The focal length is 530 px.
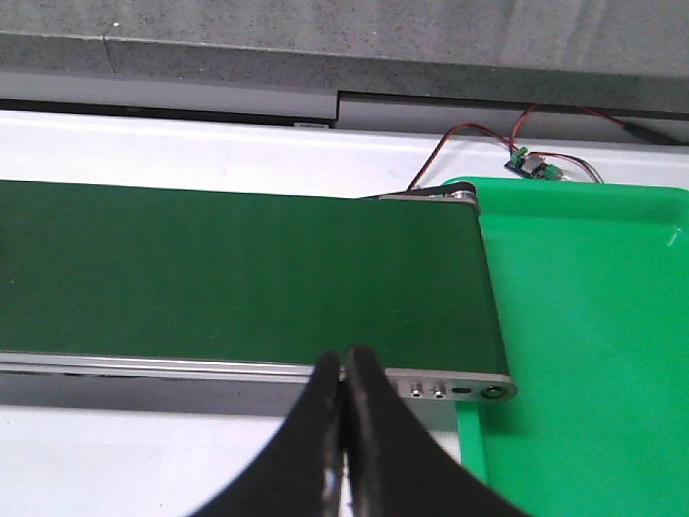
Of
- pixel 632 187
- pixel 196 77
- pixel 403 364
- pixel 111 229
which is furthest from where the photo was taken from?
pixel 196 77

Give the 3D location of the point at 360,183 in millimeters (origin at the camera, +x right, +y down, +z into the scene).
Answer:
(19, -62, 526)

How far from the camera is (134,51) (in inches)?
20.01

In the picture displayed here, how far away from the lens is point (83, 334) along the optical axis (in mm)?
321

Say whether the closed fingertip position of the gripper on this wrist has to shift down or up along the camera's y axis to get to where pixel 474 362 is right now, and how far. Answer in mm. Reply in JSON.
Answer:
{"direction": "down", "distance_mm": 38}

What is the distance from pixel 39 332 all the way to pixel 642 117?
0.586m

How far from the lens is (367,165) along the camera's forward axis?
1.788 feet

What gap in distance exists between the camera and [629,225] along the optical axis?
496 millimetres

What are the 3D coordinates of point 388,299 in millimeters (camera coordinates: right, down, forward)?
(31, 36, 350)

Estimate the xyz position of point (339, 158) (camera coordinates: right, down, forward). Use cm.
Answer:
(-0.1, -9.0, 54.9)

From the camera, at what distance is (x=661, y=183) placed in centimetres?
54.2

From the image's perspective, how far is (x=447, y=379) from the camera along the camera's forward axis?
31.3 centimetres

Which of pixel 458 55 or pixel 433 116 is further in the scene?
pixel 433 116

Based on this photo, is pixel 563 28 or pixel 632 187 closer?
pixel 632 187

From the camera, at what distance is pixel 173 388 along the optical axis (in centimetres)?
33.5

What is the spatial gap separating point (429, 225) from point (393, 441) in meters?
0.326

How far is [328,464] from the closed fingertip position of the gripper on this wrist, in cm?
4.4

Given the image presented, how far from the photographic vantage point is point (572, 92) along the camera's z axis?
1.703 feet

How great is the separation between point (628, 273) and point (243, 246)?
1.070ft

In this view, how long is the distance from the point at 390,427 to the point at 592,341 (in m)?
0.378

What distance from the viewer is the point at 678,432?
1.186 feet

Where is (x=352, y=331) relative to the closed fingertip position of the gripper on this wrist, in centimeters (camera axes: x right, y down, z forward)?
(0.4, 2.2, 21.6)

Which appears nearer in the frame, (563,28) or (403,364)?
(403,364)

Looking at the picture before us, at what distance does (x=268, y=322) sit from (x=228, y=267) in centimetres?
5.3

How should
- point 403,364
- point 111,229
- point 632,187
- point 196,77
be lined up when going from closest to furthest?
point 403,364
point 111,229
point 632,187
point 196,77

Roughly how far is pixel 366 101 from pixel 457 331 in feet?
1.018

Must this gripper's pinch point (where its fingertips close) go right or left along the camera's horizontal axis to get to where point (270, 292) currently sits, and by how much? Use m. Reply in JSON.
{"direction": "left", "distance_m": 0.049}
